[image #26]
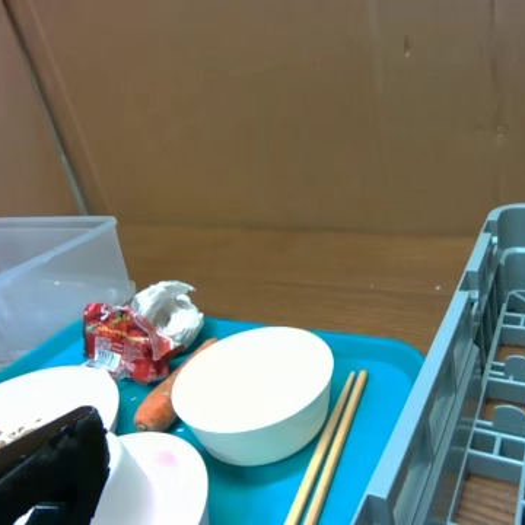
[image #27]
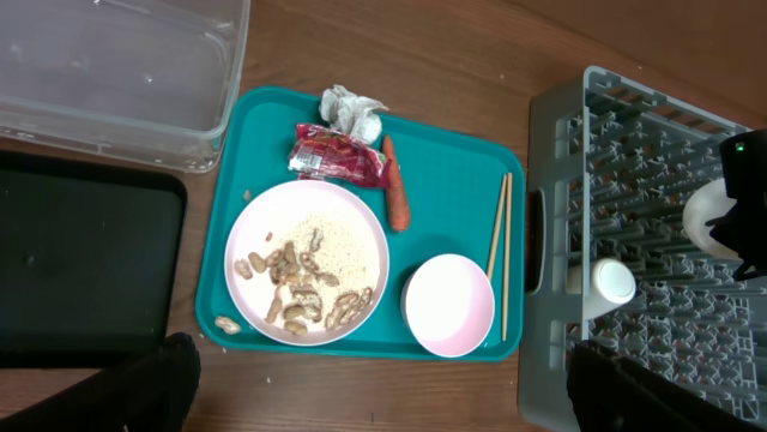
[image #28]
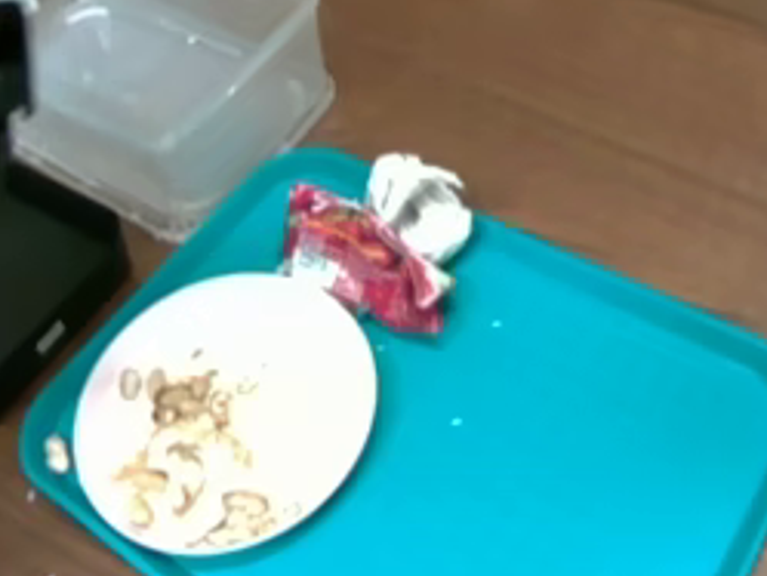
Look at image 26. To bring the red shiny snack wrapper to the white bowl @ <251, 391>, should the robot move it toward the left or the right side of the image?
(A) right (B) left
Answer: A
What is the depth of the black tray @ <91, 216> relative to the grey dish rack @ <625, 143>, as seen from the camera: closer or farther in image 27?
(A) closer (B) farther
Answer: A
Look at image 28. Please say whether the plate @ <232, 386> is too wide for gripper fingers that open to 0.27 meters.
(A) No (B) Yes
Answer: A
